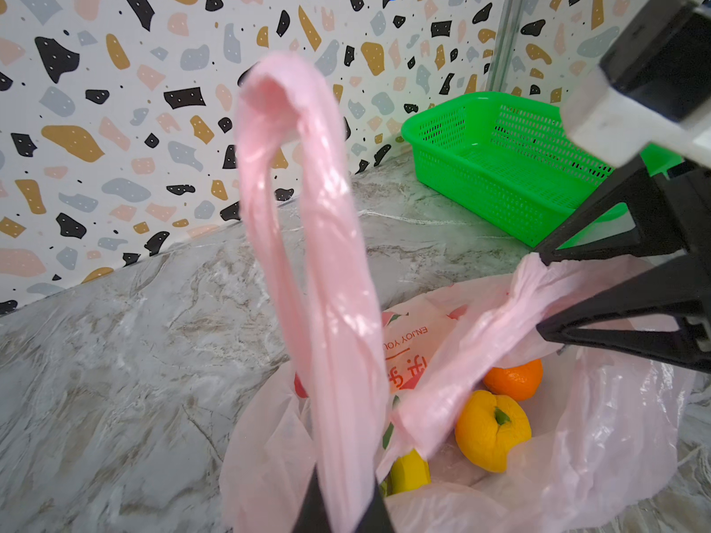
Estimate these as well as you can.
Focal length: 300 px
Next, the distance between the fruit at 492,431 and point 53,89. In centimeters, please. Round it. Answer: about 61 cm
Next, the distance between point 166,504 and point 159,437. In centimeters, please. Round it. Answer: about 7 cm
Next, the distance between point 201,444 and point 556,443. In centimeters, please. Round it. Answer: about 33 cm
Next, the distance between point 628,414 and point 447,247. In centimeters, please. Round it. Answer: about 31 cm
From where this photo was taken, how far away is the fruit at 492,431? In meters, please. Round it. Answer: about 0.25 m
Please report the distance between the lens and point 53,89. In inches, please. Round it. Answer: about 15 in
